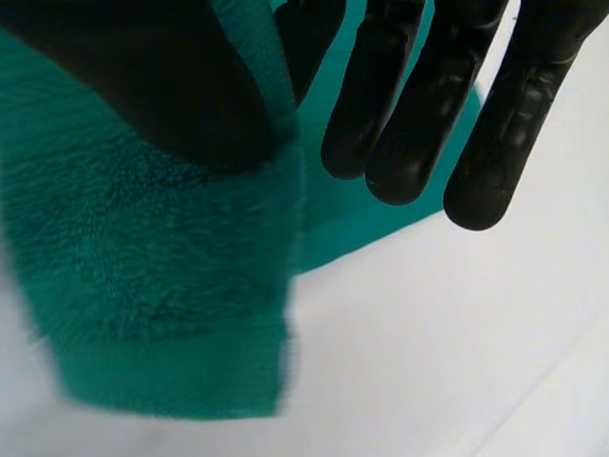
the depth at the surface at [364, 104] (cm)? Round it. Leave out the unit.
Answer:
13
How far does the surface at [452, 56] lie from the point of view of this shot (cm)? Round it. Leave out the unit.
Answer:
12
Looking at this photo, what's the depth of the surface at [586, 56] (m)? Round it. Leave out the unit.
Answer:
0.49
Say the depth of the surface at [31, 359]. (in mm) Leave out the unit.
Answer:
168
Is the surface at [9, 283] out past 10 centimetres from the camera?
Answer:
Yes
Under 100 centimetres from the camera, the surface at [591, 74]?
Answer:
Yes
